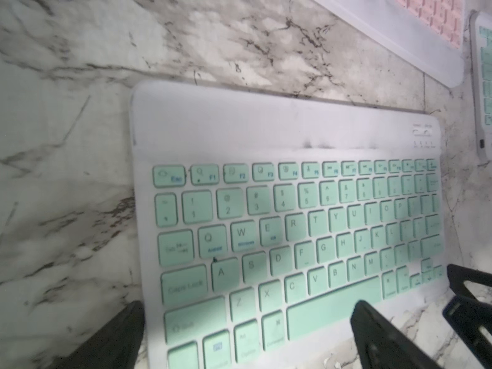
- the mint green keypad at (292, 228) side relative to gripper (left/right): right
- hand-frame displacement to the pink keypad at (426, 30): right by 6 inches, up by 5 inches, forward by 6 inches
- Aim at the mint green keypad at (292, 228) image vertical direction: up
- sensor-to-mint green keypad at (292, 228) distance: 5 inches
